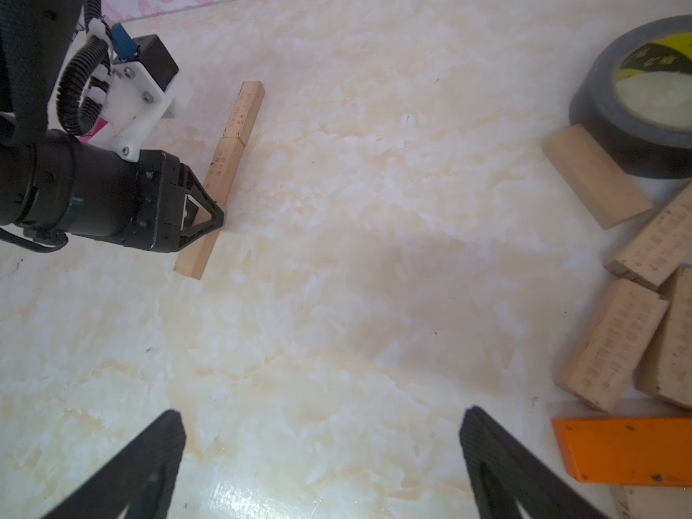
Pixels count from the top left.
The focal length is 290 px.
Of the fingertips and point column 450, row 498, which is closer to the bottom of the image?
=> Point column 450, row 498 is nearer the bottom of the image than the fingertips.
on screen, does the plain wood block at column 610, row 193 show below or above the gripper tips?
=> In the photo, the plain wood block at column 610, row 193 is above the gripper tips.
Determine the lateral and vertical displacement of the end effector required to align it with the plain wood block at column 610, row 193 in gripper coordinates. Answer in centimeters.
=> Go 20.3 cm to the right and 3.6 cm up.
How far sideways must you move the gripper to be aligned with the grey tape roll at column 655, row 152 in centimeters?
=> 22.4 cm to the right, roughly.
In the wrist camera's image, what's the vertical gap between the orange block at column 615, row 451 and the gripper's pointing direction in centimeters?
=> Just 7.3 cm down.
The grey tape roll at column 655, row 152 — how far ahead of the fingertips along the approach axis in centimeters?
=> Still 14.2 cm.
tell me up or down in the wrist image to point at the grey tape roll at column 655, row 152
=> I'd say up.
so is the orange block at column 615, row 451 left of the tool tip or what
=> No
